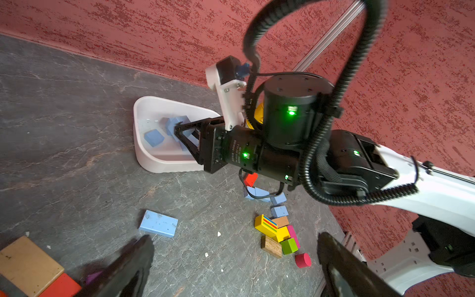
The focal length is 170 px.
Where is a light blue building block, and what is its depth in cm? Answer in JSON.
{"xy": [159, 224], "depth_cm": 29.8}
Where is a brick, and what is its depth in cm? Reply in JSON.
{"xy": [269, 245], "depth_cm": 42.3}
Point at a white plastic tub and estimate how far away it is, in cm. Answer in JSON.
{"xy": [162, 107], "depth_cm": 40.3}
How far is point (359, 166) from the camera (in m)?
0.18
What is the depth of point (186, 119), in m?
0.46
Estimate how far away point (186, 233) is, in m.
0.33
